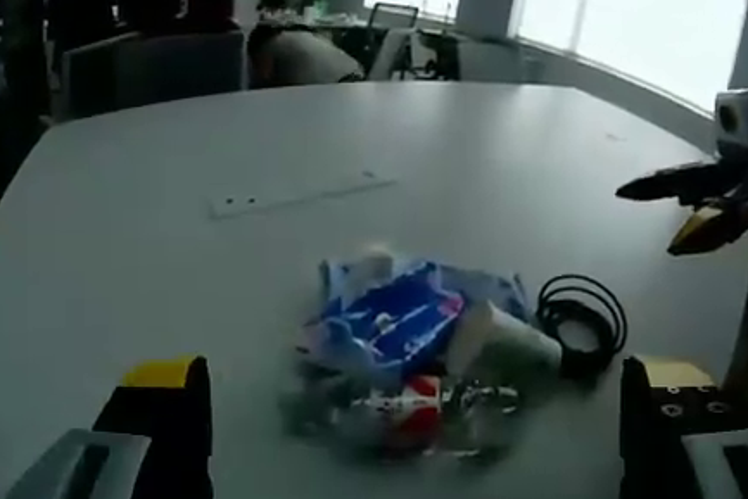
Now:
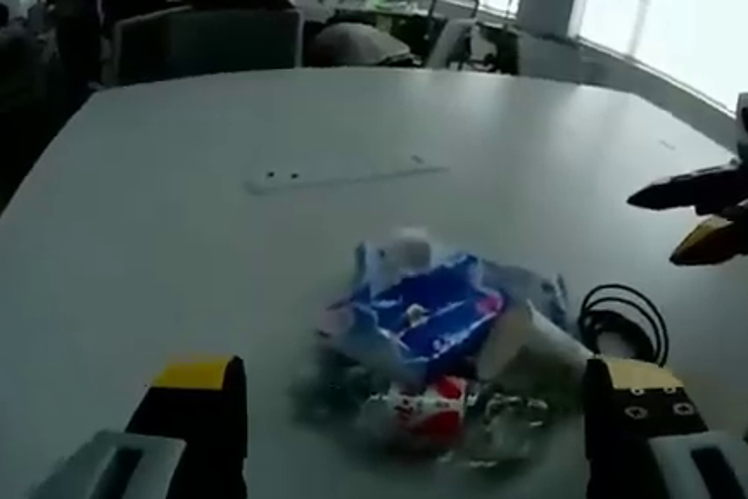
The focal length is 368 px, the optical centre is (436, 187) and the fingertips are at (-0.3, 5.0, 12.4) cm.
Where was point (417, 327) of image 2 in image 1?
[387, 333]
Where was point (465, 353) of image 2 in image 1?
[434, 352]
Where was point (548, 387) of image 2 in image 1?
[515, 376]
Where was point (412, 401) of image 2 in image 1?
[392, 402]
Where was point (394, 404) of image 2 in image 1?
[376, 407]
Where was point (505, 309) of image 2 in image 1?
[465, 309]
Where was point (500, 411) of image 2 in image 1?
[473, 403]
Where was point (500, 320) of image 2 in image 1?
[462, 319]
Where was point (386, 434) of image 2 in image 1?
[370, 435]
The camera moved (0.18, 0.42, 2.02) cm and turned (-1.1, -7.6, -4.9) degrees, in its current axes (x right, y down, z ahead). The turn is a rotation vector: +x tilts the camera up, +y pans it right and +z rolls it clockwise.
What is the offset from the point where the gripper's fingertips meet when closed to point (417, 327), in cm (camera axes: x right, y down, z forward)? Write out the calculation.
In image 1: (387, 333)
Lens distortion: small
Without the rotation = (387, 333) rotated by (1.1, 7.6, 4.9) degrees = (424, 321)
Parallax in x = 424 - 417 = 7 px, too small to triangulate
Estimated depth ≈ 23.0 cm
Right of the camera ≈ -1.2 cm
Down from the camera ≈ 9.2 cm
From the fingertips = (right, down, depth) - fingertips = (-1.2, 9.2, 23.0) - (-0.3, 5.0, 12.4) = (-0.9, 4.2, 10.6) cm
Would closing now pinch that exact spot? no
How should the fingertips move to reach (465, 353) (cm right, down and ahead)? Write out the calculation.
In image 1: (434, 352)
Lens distortion: small
Without the rotation = (434, 352) rotated by (1.1, 7.6, 4.9) degrees = (469, 346)
Parallax in y = 346 - 353 = -7 px, too small to triangulate
Estimated depth ≈ 23.7 cm
Right of the camera ≈ 2.0 cm
Down from the camera ≈ 11.5 cm
From the fingertips = (right, down, depth) - fingertips = (2.0, 11.5, 23.7) - (-0.3, 5.0, 12.4) = (2.3, 6.5, 11.3) cm
Would closing now pinch that exact spot? no
